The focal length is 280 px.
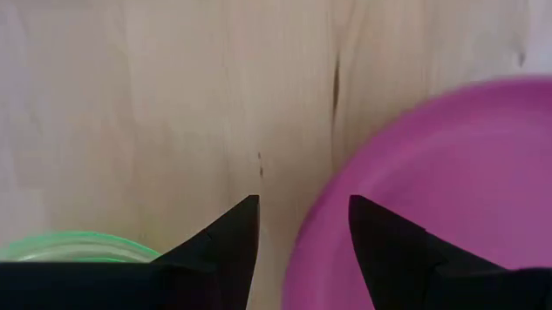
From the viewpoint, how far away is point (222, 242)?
0.220 feet

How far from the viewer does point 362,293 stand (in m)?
0.143

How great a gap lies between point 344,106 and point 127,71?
107 millimetres

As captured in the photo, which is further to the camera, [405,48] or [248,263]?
[405,48]

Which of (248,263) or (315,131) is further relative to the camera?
(315,131)

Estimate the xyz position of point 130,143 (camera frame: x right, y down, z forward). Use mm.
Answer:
(-72, -6, 139)

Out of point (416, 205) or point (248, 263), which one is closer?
point (248, 263)

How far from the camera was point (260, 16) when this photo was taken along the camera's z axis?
136 millimetres

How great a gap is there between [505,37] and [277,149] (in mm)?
126

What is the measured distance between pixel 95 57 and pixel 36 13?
0.108 ft

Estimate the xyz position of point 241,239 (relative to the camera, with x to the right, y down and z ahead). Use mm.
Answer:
(-9, 22, 73)

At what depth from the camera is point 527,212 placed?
0.470ft

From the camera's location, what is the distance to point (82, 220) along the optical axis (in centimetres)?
14.1

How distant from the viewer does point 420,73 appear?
0.138 metres

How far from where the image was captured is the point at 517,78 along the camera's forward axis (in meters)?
0.140

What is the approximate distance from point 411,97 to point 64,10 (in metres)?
0.172

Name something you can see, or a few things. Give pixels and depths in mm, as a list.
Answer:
- lime plate (74, 248): 142 mm
- large magenta plate (432, 198): 142 mm

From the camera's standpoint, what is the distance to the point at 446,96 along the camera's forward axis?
0.447 feet
